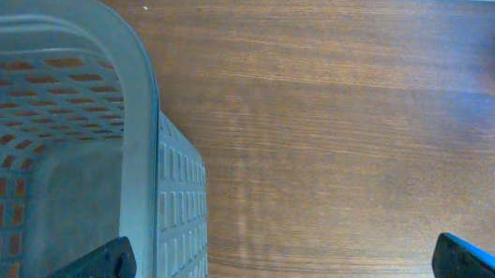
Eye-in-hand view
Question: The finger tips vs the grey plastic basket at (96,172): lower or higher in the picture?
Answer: lower

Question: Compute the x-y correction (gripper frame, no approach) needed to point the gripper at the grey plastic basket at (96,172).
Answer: left 0.270 m; down 0.152 m

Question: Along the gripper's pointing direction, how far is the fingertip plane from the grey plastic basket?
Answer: about 0.296 m

